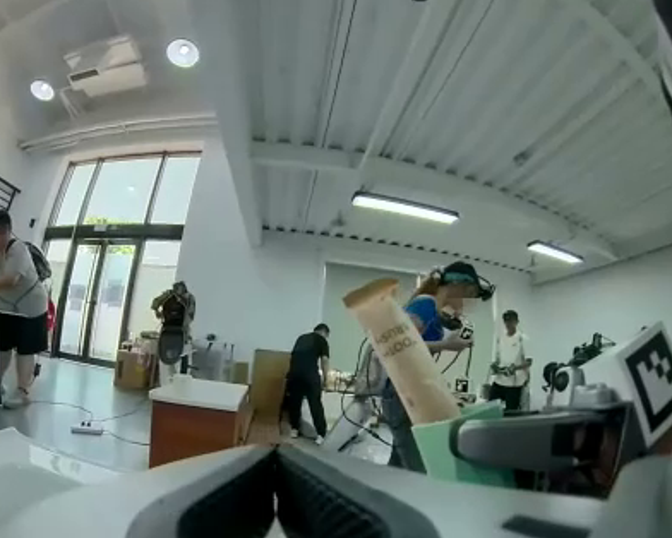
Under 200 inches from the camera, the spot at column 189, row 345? yes
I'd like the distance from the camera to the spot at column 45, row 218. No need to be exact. 324 centimeters
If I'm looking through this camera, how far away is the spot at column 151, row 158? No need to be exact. 438 centimeters
